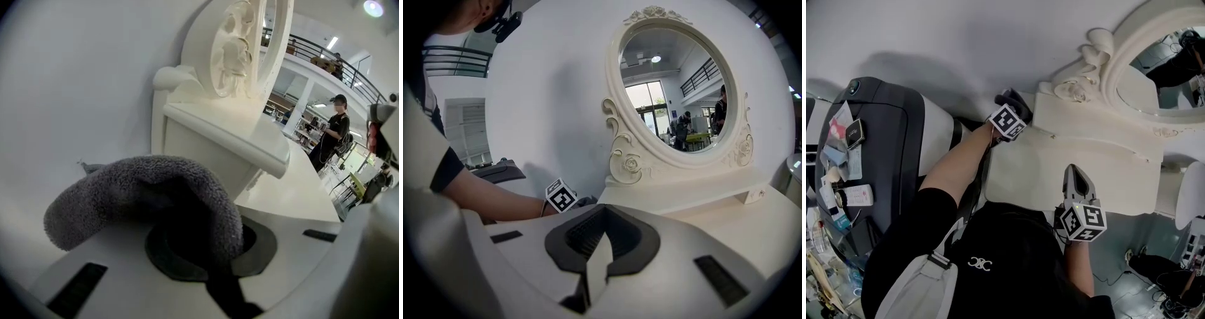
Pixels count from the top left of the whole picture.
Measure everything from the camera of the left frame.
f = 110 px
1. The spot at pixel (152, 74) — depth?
Approximately 9.7 cm
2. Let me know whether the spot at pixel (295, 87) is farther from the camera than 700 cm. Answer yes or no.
No
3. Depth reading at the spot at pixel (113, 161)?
Approximately 12.0 cm
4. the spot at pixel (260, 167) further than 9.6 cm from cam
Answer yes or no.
No
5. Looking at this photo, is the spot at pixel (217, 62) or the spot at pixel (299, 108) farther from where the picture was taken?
The spot at pixel (299, 108)
